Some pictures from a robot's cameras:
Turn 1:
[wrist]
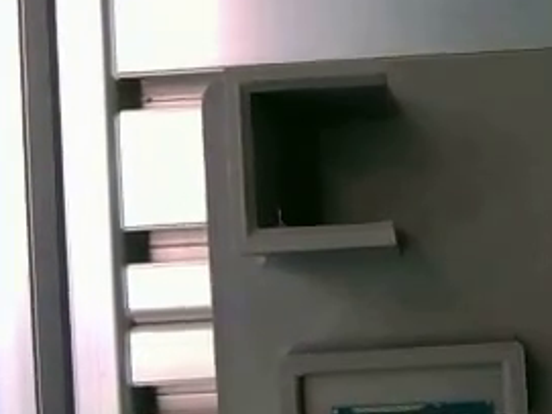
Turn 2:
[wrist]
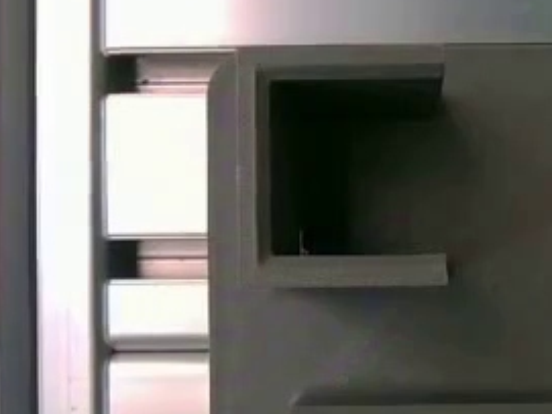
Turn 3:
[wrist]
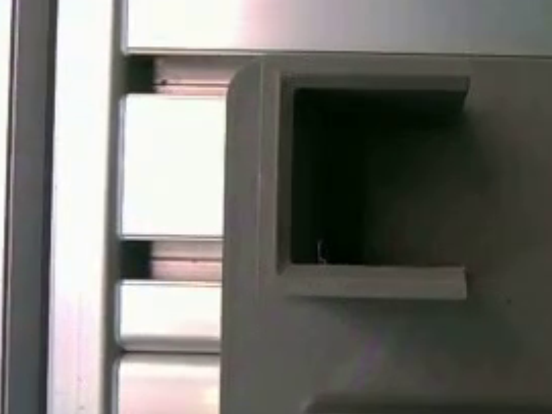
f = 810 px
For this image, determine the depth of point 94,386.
~17.9 centimeters

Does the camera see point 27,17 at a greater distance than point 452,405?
yes

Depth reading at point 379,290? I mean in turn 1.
~20.0 centimeters

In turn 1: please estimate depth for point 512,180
~19.6 centimeters

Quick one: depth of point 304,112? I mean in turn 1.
~19.1 centimeters

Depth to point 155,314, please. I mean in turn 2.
~17.8 centimeters

